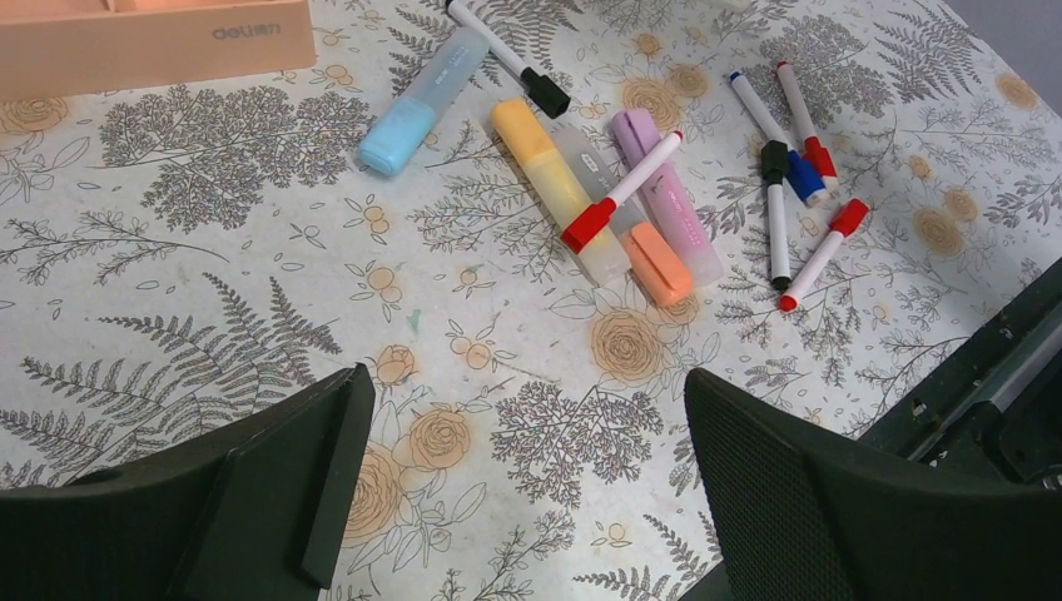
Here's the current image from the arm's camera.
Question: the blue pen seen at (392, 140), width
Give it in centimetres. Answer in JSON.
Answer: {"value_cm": 2.3}

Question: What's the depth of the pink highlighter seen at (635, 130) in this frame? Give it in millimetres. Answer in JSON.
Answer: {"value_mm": 317}

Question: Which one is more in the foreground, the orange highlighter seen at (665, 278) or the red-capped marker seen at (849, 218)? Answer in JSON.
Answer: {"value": "orange highlighter"}

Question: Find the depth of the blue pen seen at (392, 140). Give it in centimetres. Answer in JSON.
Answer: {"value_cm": 27.3}

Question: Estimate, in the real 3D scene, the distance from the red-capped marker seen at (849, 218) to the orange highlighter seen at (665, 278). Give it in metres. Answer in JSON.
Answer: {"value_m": 0.150}

